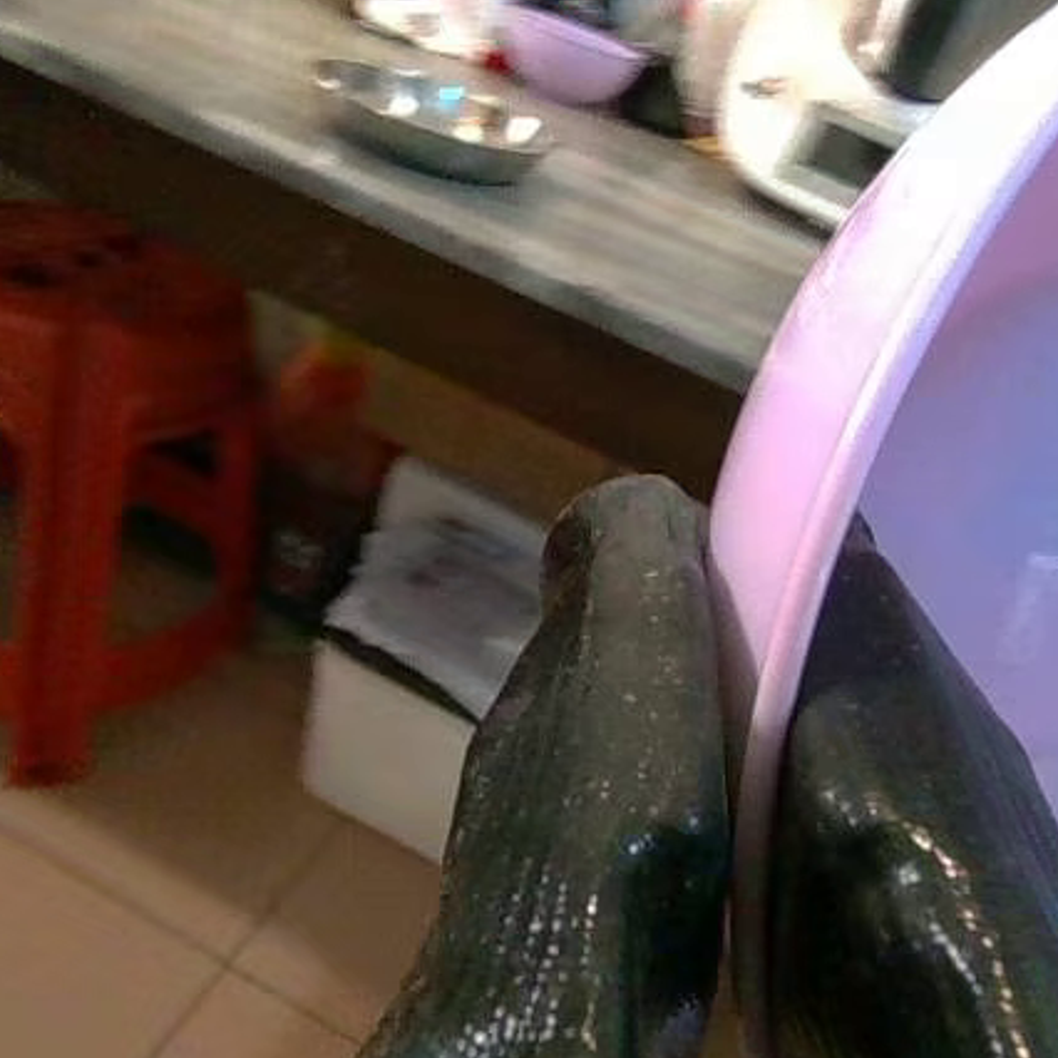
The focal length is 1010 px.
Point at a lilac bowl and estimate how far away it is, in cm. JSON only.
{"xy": [567, 60], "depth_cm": 95.9}
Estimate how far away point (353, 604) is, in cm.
93.8
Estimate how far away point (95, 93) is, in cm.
56.0
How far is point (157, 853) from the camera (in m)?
0.946
